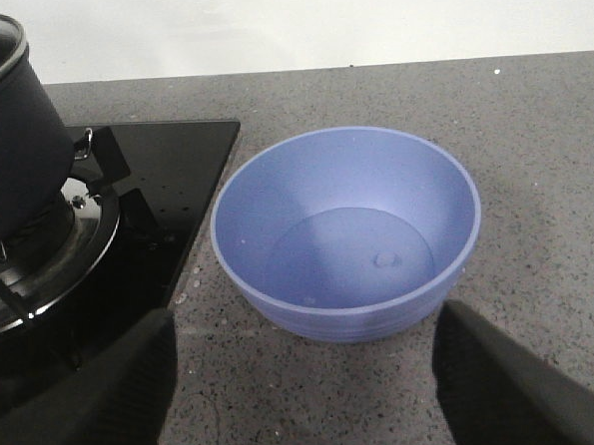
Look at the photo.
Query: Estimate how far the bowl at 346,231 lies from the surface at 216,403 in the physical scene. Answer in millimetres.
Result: About 137 mm apart.
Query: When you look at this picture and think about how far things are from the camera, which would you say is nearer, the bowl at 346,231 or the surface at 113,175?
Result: the bowl at 346,231
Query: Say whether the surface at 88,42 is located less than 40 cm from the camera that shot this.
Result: No
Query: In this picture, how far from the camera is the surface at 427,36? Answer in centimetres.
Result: Approximately 51.2 cm.
